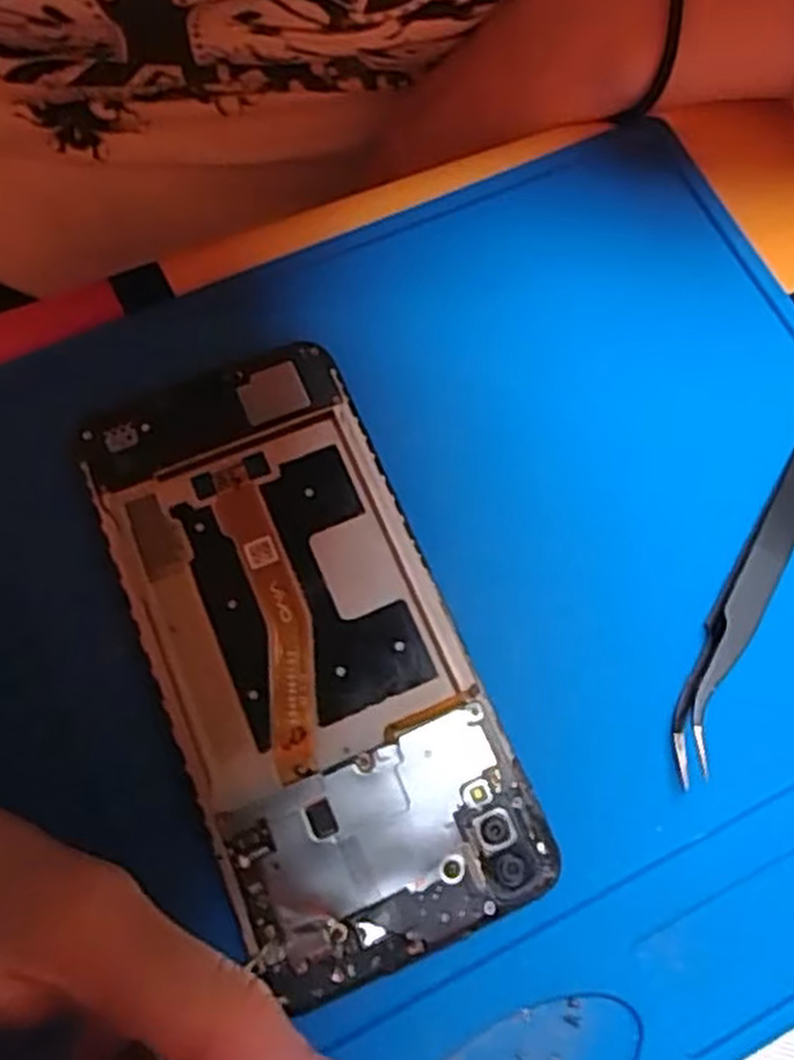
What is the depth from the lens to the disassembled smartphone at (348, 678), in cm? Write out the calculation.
Edge pixels: (167, 391), (428, 952)
True size parallel to the image plane: about 15.0 cm
Size in pixels = sqrt((428 - 167)^2 + (952 - 391)^2) = 619 px
Focal length: about 870 px
Depth = focal length * true size / size in pixels = 870 * 15.0 / 619 = 21.1 cm
